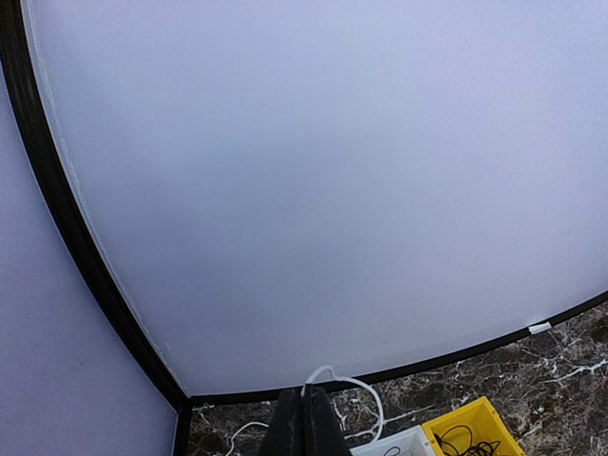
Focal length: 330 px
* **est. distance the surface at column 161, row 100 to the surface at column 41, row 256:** 24.9 centimetres
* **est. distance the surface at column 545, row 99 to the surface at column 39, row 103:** 69.5 centimetres
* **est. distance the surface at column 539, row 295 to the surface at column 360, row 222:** 47.8 centimetres
